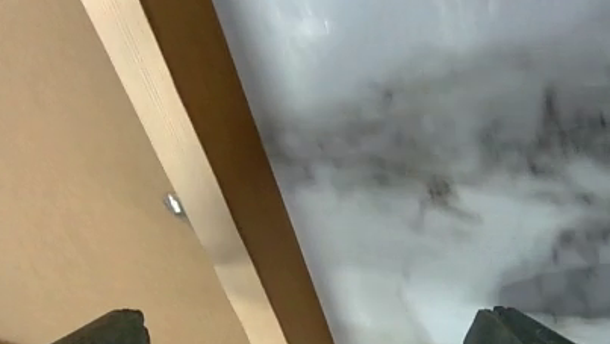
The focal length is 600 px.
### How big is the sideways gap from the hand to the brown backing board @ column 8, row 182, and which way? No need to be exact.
11 cm left

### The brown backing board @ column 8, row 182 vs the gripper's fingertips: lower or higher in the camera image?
higher

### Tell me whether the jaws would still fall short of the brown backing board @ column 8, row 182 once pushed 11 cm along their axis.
no

